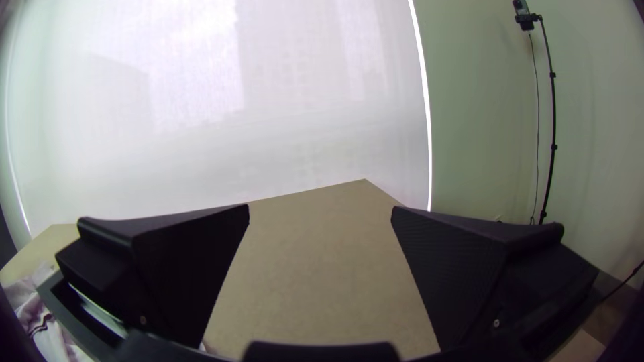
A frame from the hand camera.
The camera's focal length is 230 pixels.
camera to the surface at (319, 18) distance pls
Answer: 55 centimetres
What depth does the camera see the surface at (270, 90) at?
Answer: 56 centimetres
What is the depth value of the surface at (317, 295)?
Answer: 23 centimetres
Depth of the surface at (211, 151) minus depth of the surface at (371, 289)?
Answer: 31 centimetres
